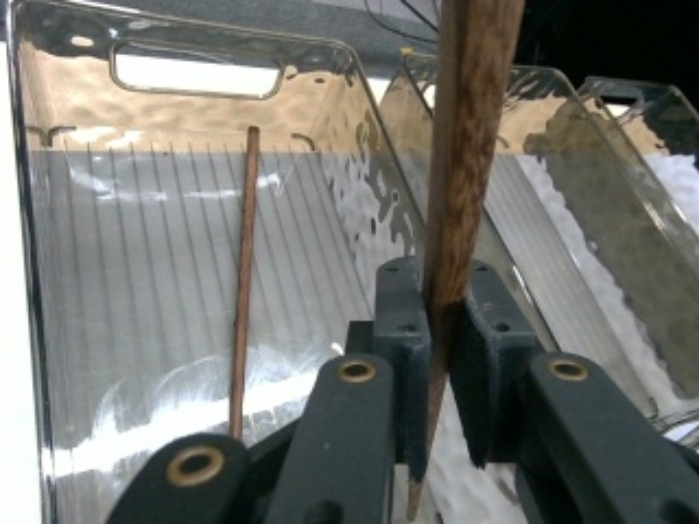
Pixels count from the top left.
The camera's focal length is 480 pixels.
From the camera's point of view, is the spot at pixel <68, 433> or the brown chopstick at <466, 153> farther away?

spot at pixel <68, 433>

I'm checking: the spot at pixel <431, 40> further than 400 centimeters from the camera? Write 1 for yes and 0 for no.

0

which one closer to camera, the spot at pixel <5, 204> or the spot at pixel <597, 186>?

spot at pixel <5, 204>

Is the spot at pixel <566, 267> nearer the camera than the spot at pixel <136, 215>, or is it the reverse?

spot at pixel <136, 215>

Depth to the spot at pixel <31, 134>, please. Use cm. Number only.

20.2

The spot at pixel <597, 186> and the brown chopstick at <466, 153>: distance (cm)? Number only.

32.5

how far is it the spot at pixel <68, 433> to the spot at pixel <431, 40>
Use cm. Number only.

175.4

